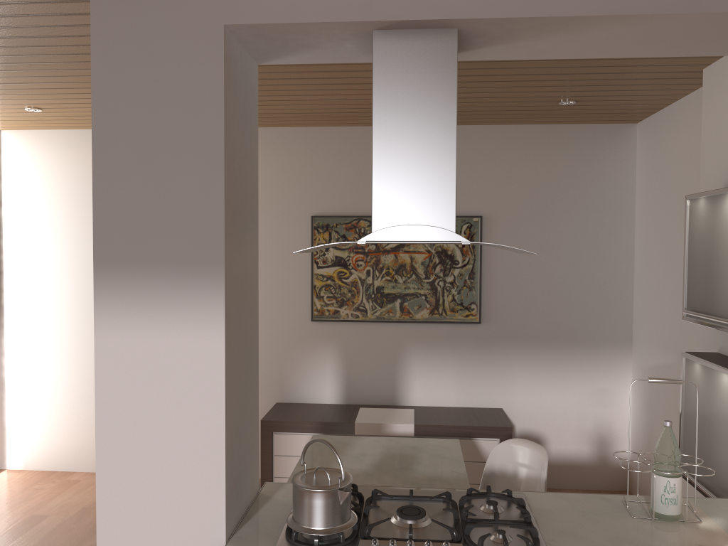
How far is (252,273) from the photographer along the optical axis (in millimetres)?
2155

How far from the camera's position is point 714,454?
2.70m

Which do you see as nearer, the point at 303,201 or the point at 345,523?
the point at 345,523

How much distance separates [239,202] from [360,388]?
3.04 m

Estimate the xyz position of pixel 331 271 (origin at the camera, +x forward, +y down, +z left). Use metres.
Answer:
(4.77, -0.01, 0.24)

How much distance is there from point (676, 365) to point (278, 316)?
9.04 ft

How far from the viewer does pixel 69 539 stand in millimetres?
3857

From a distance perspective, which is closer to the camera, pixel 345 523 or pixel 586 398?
pixel 345 523

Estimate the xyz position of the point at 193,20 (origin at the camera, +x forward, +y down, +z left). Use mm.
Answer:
(1825, -730, 495)

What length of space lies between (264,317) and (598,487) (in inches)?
111

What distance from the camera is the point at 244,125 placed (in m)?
2.05

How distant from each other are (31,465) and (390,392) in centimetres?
294

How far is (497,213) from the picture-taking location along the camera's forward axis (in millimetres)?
4666

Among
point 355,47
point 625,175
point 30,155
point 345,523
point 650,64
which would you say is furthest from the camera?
point 30,155

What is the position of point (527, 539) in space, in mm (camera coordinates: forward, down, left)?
(1816, 769, -470)

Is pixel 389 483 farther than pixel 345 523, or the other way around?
pixel 389 483

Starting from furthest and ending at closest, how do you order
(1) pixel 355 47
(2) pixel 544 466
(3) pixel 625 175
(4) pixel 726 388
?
(3) pixel 625 175
(2) pixel 544 466
(4) pixel 726 388
(1) pixel 355 47

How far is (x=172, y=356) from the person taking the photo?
1.87 metres

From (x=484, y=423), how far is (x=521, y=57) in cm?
278

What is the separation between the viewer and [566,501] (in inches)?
86.8

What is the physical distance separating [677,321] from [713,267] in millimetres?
1217

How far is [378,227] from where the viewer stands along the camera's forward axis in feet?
6.17

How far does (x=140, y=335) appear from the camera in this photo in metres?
1.87
